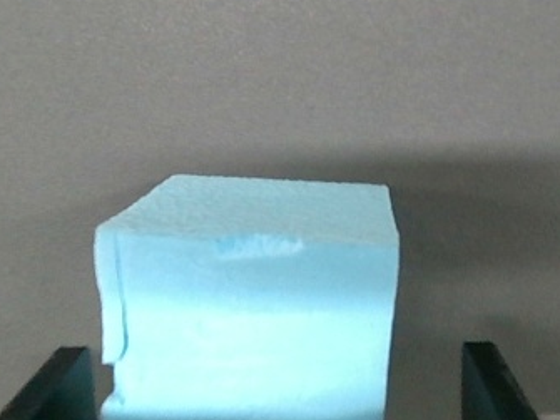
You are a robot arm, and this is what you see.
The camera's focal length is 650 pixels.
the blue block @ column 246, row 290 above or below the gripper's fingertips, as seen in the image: above
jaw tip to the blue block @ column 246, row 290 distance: 6.2 centimeters
